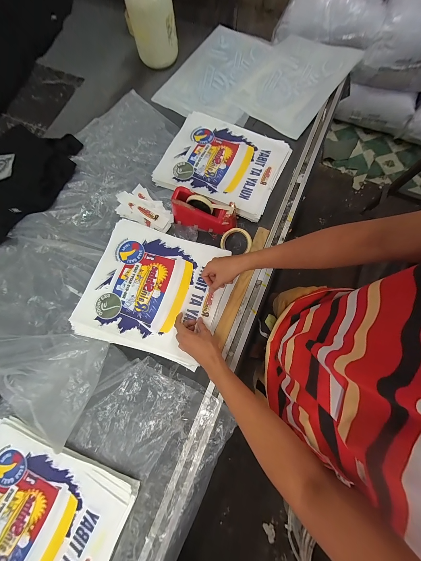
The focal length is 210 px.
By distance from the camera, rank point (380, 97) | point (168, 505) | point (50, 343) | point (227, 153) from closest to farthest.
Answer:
point (168, 505) → point (50, 343) → point (227, 153) → point (380, 97)

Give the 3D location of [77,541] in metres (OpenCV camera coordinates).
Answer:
(-0.289, 0.569, 0.463)

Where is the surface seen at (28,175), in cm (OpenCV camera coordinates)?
(-64.4, -37.3, 75.3)

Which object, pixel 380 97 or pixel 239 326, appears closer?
pixel 239 326

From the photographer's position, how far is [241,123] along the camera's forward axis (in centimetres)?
80.3

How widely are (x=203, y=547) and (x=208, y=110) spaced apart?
6.792ft

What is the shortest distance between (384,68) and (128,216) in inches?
67.62

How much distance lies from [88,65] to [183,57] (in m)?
0.49

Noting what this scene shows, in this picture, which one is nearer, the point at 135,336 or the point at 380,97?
the point at 135,336

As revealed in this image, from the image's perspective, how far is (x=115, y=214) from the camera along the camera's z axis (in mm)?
705

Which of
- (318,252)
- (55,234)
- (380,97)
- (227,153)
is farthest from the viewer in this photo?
(380,97)

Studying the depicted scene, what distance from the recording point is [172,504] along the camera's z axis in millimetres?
485

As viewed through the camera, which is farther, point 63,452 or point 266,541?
point 266,541

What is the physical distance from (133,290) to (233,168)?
528 millimetres

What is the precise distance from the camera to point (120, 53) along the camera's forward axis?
1.02 metres

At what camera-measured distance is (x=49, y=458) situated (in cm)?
50.9

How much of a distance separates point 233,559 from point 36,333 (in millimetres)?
1525

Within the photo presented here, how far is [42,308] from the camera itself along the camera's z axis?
0.62m

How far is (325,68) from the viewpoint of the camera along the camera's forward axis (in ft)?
2.72

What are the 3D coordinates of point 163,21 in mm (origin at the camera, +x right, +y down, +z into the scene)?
(-184, -1021, 836)

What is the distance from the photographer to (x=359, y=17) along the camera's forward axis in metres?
1.11

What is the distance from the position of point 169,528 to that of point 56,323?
1.875 ft

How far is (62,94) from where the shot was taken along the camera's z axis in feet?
3.02
